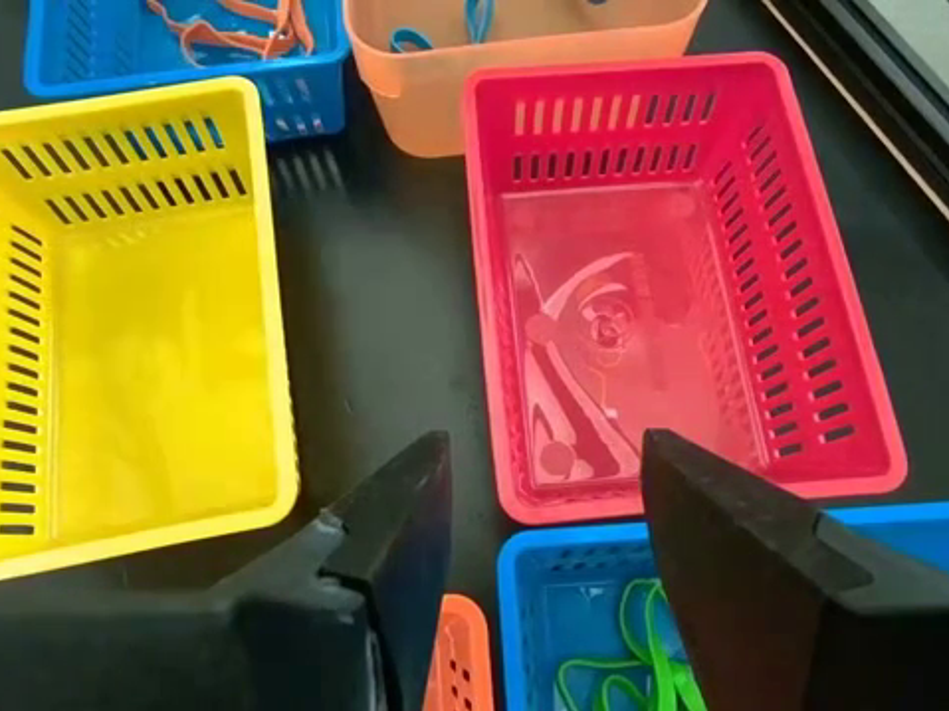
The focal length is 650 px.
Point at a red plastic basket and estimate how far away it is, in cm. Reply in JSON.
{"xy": [670, 309], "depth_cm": 25.1}
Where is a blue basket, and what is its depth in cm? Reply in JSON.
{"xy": [104, 48], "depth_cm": 26.4}
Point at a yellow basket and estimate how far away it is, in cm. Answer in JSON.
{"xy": [90, 432], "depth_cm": 23.3}
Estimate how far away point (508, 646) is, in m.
0.162
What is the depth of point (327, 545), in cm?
6.8
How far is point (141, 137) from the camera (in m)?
0.227
